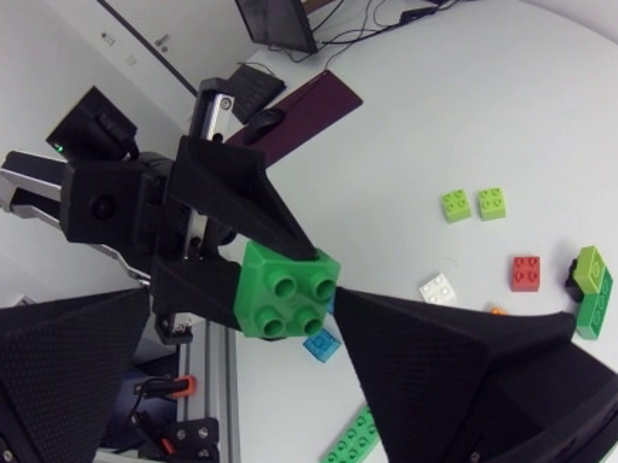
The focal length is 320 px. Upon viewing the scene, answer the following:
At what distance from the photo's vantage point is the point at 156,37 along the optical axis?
2043 mm

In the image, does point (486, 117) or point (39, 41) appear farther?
point (39, 41)

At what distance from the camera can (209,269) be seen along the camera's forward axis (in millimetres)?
166

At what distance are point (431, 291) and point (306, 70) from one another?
0.76 meters

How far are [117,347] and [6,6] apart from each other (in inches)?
103.20

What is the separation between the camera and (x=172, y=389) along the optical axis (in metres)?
0.38

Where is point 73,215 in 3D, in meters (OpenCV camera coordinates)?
(-0.123, -0.007, 0.137)

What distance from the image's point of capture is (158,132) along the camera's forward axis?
2.31m

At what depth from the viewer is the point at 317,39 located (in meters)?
0.97

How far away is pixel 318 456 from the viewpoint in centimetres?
29.3

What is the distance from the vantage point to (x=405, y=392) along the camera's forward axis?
0.07m

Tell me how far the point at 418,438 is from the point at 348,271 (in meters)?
0.36

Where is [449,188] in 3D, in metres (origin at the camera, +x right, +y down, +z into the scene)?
(0.192, -0.054, 0.405)

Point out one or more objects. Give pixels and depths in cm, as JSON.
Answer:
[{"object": "brick", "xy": [287, 293], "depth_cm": 10.6}]

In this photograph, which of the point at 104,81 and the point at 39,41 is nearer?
the point at 39,41

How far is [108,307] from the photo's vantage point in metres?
0.07

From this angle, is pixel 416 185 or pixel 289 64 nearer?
pixel 416 185

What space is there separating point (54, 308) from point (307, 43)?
840 mm
